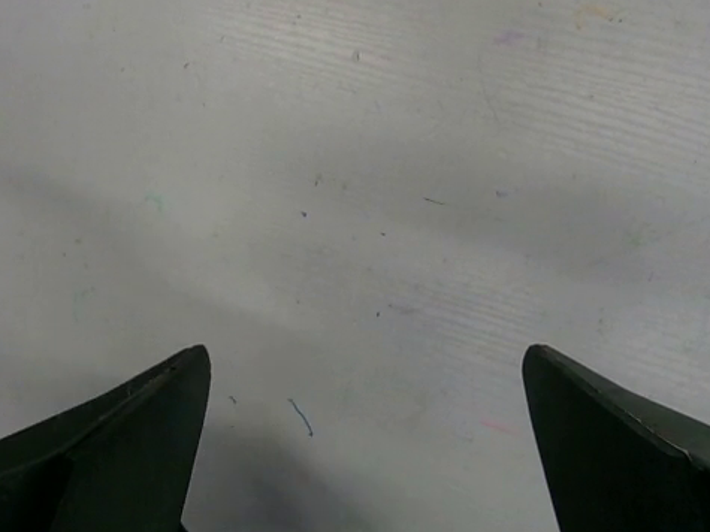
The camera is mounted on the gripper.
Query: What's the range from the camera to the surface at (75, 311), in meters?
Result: Estimated at 0.384 m.
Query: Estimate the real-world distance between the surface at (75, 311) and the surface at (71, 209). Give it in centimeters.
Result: I'd say 6.6 cm.
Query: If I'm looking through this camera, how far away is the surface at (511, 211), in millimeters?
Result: Somewhere near 277 mm.
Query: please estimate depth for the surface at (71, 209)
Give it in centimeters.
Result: I'd estimate 37.1 cm.
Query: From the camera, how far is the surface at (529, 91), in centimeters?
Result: Depth: 26.5 cm.
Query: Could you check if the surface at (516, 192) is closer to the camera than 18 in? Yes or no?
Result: yes
